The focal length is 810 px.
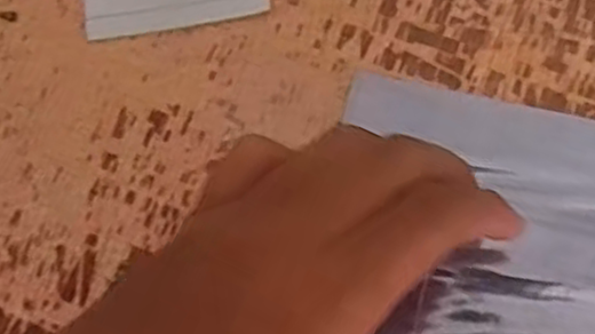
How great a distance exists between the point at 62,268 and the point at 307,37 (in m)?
0.134

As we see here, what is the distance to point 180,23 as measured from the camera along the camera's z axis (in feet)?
1.169

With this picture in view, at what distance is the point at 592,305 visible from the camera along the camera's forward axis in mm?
294

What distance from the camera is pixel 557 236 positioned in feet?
0.972

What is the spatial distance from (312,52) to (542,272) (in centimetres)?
13.1

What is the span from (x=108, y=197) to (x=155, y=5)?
0.276 ft

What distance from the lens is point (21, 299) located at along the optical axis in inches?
13.43

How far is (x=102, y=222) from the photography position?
0.342 metres

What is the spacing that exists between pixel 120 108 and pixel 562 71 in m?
0.183

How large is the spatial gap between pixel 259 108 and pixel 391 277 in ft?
0.434

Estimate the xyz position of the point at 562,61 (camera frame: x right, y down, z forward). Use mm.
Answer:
(109, -44, 324)

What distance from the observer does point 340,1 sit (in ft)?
1.137

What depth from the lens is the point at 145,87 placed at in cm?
35.1

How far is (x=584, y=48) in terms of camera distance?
12.73 inches

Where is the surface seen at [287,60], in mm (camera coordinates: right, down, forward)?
(-3, -45, 344)

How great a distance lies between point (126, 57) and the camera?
356 millimetres

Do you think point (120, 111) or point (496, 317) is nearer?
point (496, 317)

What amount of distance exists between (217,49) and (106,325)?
5.60 inches

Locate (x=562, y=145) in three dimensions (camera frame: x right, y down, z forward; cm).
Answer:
(10.4, -0.8, 30.9)
